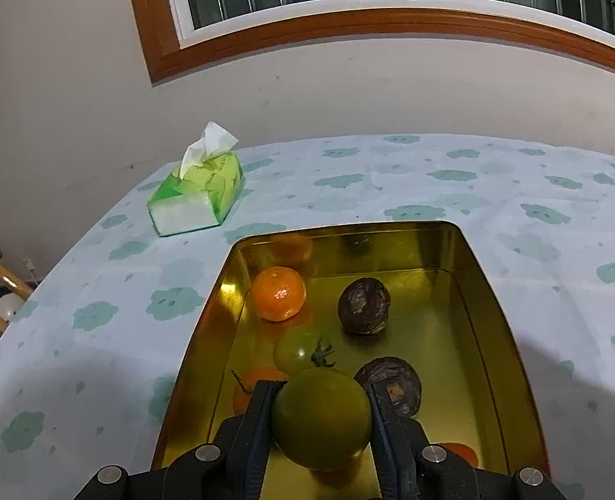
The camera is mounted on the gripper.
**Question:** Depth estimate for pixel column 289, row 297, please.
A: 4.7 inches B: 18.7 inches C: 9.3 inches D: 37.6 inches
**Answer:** C

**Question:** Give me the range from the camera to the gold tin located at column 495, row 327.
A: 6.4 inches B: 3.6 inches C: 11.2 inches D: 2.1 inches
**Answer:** A

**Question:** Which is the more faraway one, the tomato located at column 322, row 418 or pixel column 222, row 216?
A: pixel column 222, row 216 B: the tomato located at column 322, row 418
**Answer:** A

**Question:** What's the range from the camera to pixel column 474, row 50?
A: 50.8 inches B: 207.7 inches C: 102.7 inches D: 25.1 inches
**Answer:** D

